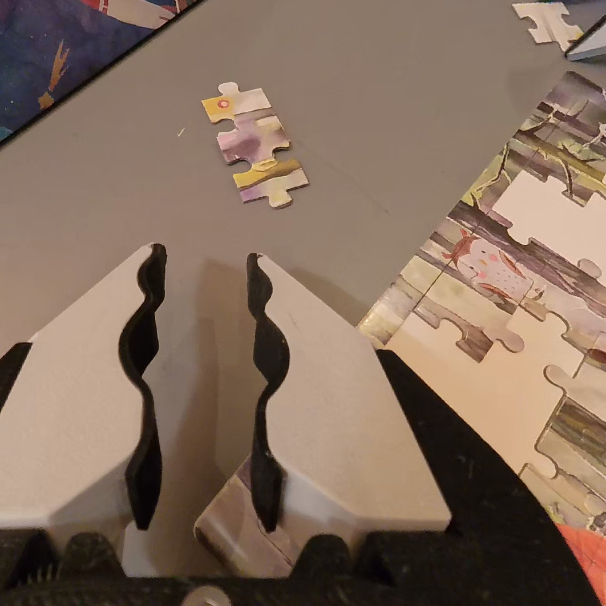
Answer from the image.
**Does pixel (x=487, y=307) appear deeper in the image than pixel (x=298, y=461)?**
yes

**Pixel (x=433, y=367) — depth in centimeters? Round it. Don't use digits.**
nineteen centimetres

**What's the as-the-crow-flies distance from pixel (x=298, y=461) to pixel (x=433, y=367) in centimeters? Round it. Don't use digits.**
thirteen centimetres

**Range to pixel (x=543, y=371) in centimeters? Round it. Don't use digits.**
twenty centimetres

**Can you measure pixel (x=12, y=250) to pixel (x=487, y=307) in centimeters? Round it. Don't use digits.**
nineteen centimetres

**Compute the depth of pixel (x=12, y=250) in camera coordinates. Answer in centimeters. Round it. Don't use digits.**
sixteen centimetres

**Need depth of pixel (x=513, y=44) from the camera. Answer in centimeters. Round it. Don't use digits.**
twenty-eight centimetres

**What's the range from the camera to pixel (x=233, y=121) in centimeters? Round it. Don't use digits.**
twenty-one centimetres

